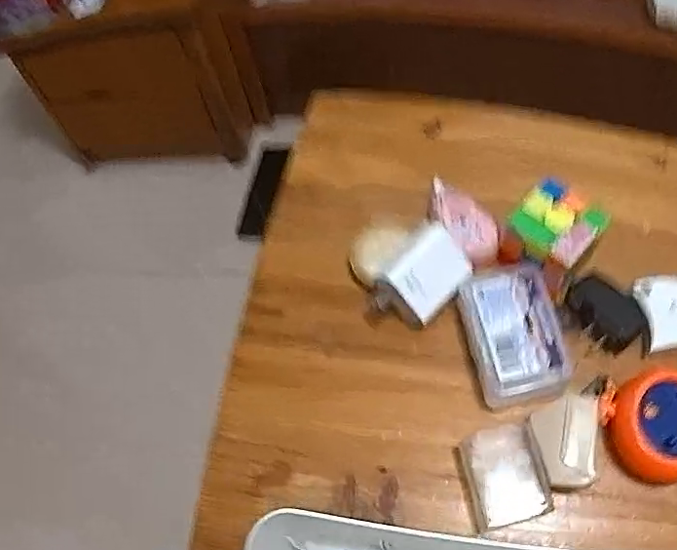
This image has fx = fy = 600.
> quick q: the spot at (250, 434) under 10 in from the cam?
no
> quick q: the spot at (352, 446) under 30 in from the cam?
yes
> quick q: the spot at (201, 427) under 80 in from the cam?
yes
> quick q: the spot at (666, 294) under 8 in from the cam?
no
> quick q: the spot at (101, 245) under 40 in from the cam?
no
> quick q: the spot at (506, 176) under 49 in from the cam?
yes
